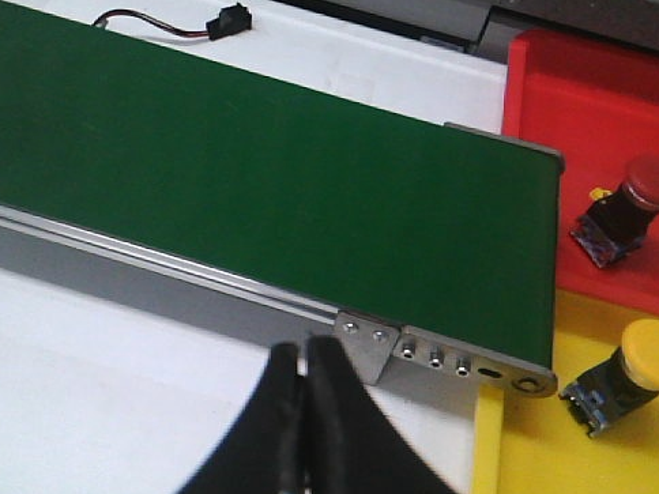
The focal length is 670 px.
[request] Estimate the camera's range to point column 362, row 357. Answer in a sentence.
[reply] The distance from the camera to point column 362, row 357 is 37.1 centimetres.
[request] Let me check the distance from the yellow tray located at column 523, row 472 to the red tray located at column 577, row 90. Answer in a sentence.
[reply] A string stretched from the yellow tray located at column 523, row 472 to the red tray located at column 577, row 90 would measure 33.1 centimetres.
[request] What's the distance from my viewpoint to the yellow button located at column 632, row 369? Answer in a sentence.
[reply] In camera coordinates, the yellow button located at column 632, row 369 has a depth of 34.8 centimetres.
[request] Point column 643, row 144 or point column 486, row 183, farther from camera? Answer in a sentence.
[reply] Comparing how far point column 643, row 144 and point column 486, row 183 are from the camera, the farther is point column 643, row 144.
